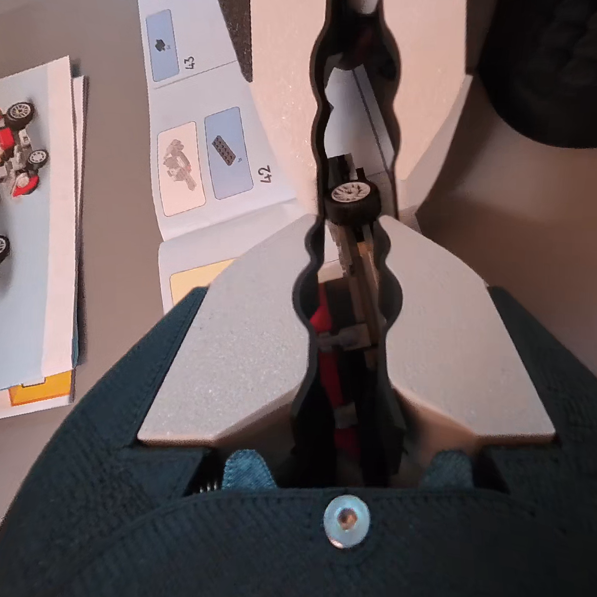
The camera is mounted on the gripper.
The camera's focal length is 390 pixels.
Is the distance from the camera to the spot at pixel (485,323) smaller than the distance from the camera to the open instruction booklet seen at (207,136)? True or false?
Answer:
true
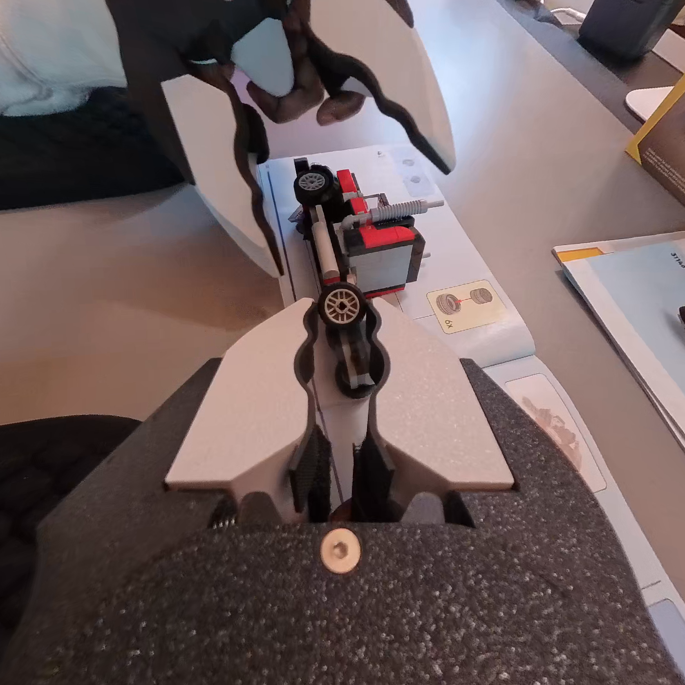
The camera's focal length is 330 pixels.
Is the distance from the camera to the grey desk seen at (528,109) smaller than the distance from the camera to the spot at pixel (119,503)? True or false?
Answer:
false
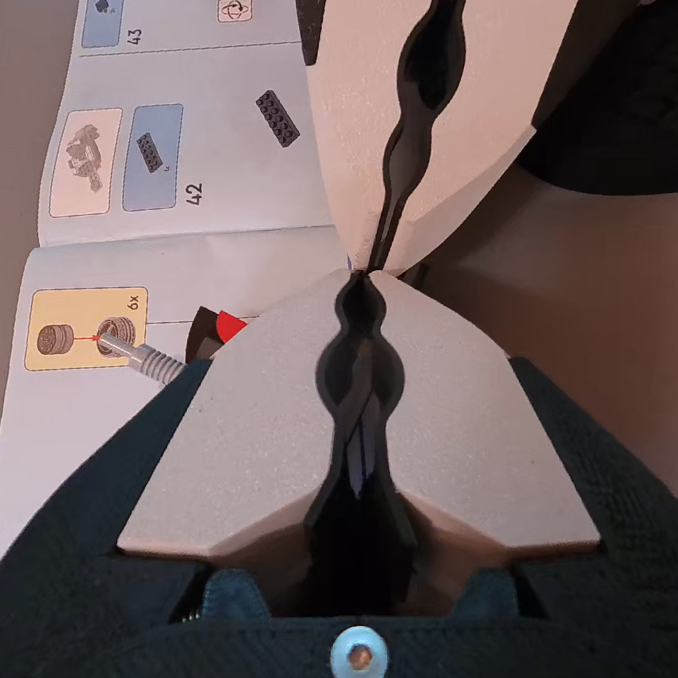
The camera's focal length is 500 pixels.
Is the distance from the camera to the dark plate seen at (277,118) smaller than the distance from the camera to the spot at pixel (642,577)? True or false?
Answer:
false
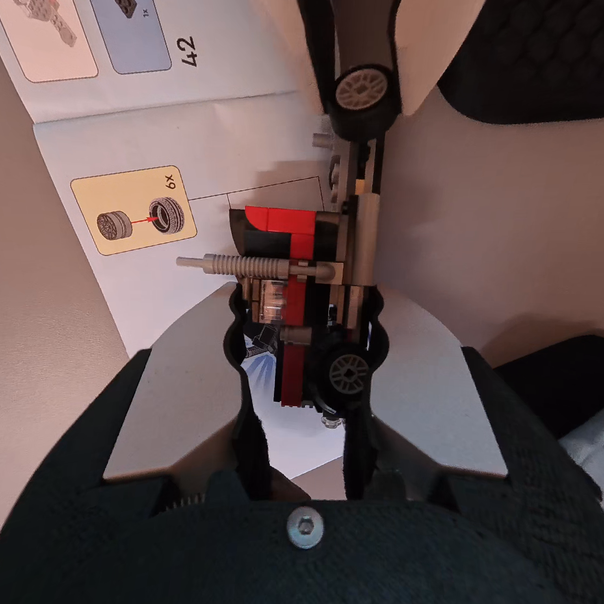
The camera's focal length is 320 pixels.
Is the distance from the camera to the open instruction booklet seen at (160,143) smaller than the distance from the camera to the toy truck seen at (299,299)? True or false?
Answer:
false
